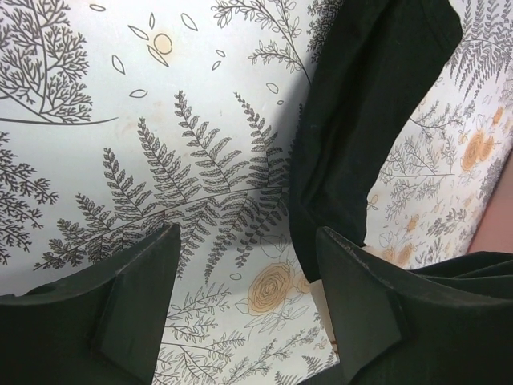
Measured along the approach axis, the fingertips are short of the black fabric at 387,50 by 3.6 in.
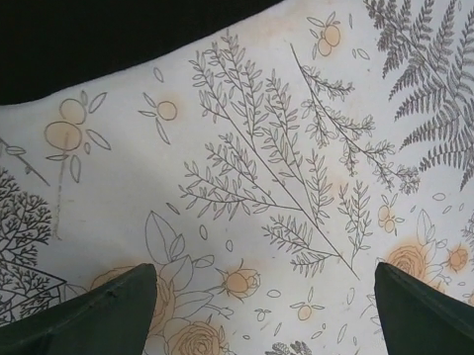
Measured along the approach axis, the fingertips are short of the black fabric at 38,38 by 1.8 in.
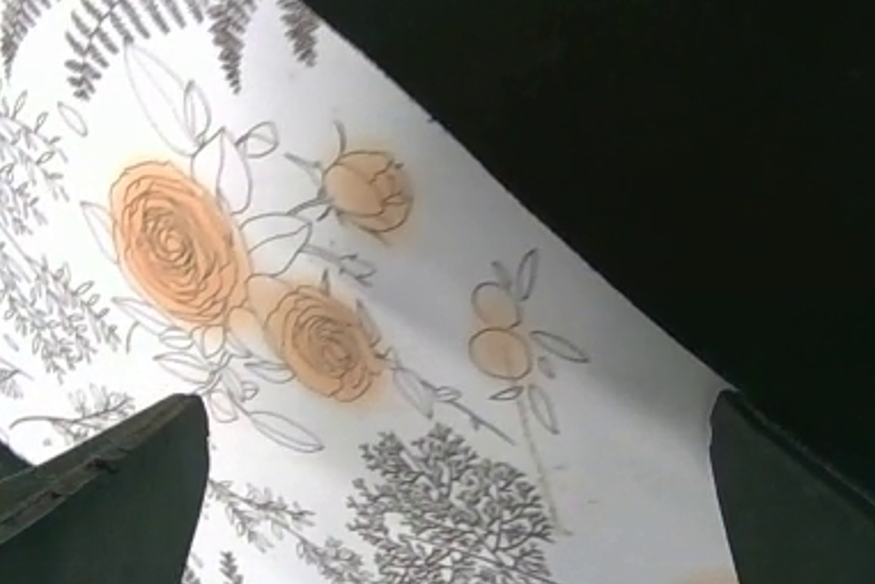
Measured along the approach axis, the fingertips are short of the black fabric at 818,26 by 0.8 in.
